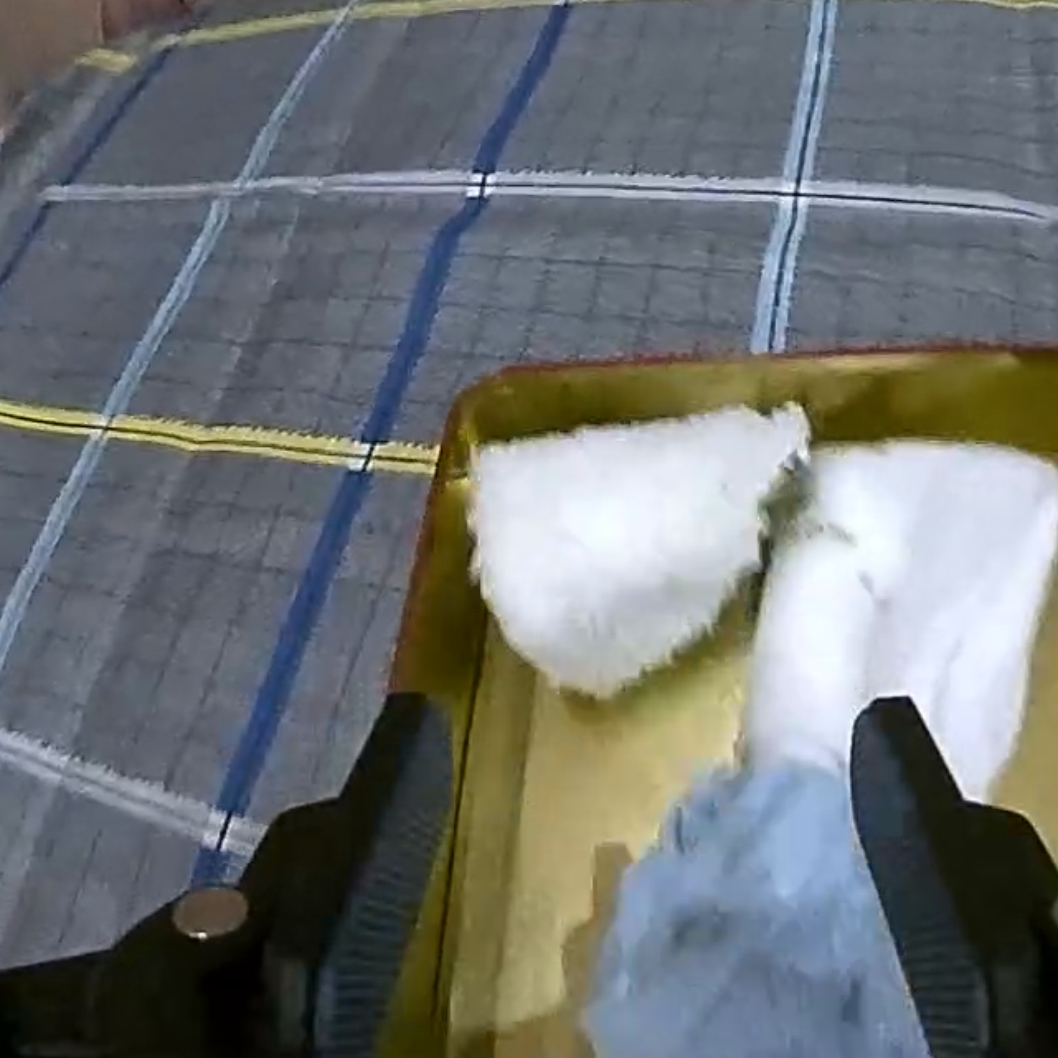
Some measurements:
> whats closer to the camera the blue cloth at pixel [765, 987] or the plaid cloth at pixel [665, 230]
blue cloth
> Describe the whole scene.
A black two-jawed gripper reaches over an open container with a gold-coloured inside and a reddish rim. Soft white items and a light blue fluffy one are inside it. The container rests on a grey checked fabric with blue, white and yellow stripes.
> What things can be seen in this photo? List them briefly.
Gripper jaws, checked fabric, gold-coloured container, white fabric-like items, light blue fluffy item
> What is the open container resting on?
The open container is resting on a grey checked fabric with coloured stripes.
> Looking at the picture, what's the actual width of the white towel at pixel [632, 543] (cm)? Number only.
6
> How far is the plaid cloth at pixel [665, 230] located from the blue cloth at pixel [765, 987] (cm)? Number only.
22
